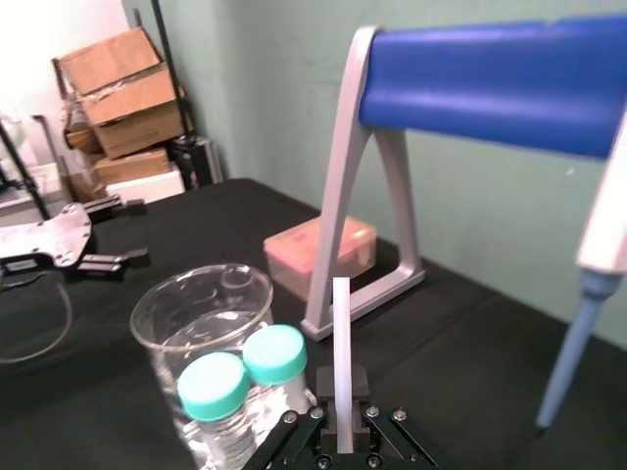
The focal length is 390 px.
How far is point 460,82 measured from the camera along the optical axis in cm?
24.7

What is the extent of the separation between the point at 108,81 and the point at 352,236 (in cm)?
159.6

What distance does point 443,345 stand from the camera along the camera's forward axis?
36.9 centimetres

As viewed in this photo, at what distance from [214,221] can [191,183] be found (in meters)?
1.21

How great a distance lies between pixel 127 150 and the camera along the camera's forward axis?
1.75 meters

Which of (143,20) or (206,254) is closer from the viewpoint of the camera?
(206,254)

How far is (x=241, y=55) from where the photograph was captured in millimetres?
1283

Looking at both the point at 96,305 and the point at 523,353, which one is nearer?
the point at 523,353

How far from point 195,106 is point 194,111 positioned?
47 millimetres

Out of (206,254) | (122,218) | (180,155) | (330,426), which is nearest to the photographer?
(330,426)

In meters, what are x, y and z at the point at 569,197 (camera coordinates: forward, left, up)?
(0.581, -0.383, 0.067)

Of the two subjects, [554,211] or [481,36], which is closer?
[481,36]

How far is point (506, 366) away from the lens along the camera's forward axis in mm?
339

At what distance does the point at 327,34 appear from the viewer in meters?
0.91

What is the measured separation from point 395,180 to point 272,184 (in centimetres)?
108.8

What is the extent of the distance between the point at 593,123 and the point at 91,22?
9.002ft

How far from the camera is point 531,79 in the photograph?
21.5 cm

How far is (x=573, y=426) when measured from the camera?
0.932 ft

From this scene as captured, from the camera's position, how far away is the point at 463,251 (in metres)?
0.79

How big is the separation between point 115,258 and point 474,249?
641 mm

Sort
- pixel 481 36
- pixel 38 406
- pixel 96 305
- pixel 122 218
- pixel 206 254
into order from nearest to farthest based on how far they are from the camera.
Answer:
1. pixel 481 36
2. pixel 38 406
3. pixel 96 305
4. pixel 206 254
5. pixel 122 218

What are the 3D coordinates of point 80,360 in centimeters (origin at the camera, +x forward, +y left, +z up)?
(39.6, 24.5, -12.4)

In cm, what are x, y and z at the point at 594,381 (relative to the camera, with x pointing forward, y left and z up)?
(31.5, -22.8, -11.6)
